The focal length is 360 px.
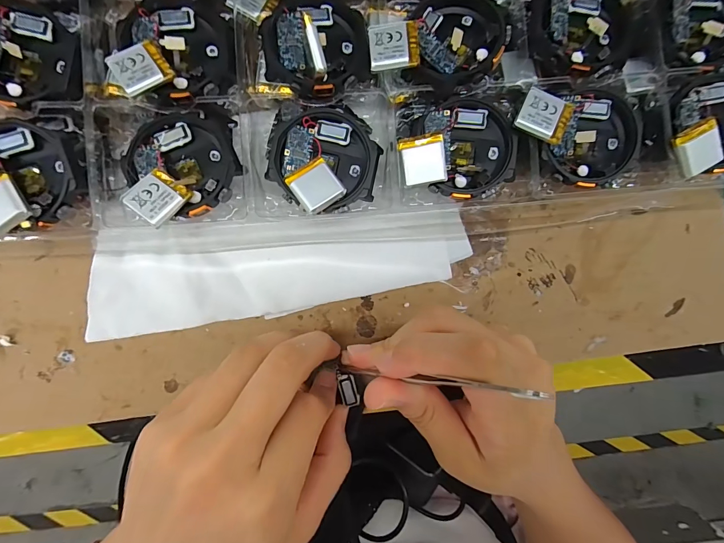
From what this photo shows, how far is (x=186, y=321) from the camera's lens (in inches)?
7.86

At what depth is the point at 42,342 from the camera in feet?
0.649

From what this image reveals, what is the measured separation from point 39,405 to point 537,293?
0.940 feet

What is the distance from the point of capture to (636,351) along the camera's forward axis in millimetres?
212

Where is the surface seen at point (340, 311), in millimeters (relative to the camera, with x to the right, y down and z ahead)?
(-12, 23, 207)

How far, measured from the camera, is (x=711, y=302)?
21.6 centimetres

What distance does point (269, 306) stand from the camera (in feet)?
0.663

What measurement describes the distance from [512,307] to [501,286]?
0.014 metres

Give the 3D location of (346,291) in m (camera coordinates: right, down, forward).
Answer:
(-0.009, 0.012, 0.205)

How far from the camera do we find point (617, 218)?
0.707 ft

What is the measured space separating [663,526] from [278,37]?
135.6 centimetres

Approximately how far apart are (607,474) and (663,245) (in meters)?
1.107

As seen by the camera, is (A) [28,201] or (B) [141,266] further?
(B) [141,266]

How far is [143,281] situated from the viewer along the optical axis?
0.199 meters

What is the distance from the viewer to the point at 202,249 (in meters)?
0.201

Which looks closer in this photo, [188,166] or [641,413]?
[188,166]

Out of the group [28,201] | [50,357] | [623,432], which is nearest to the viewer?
[28,201]

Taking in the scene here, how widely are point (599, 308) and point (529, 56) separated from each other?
0.149 m

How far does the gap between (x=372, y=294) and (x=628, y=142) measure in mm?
155

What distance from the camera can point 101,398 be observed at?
0.197 m

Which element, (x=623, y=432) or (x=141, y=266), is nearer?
(x=141, y=266)

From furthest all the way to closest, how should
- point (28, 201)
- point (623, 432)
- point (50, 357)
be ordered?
point (623, 432), point (50, 357), point (28, 201)

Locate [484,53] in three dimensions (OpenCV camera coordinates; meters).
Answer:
(0.061, -0.108, 0.177)
